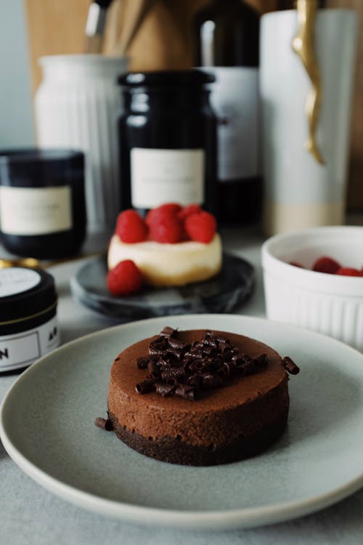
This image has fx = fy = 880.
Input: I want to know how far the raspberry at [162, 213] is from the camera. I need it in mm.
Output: The camera is 606 millimetres from the raspberry at [162, 213].
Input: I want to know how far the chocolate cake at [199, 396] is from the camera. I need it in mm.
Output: The camera is 434 millimetres from the chocolate cake at [199, 396].
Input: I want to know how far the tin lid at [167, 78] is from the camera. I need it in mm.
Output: The camera is 658 millimetres from the tin lid at [167, 78].
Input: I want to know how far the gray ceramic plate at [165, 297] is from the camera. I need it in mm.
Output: The camera is 575 millimetres from the gray ceramic plate at [165, 297].
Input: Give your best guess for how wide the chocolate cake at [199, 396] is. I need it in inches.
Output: roughly 3.5 inches
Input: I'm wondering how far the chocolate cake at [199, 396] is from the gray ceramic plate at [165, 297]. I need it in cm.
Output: Around 14.9 centimetres, point to point.
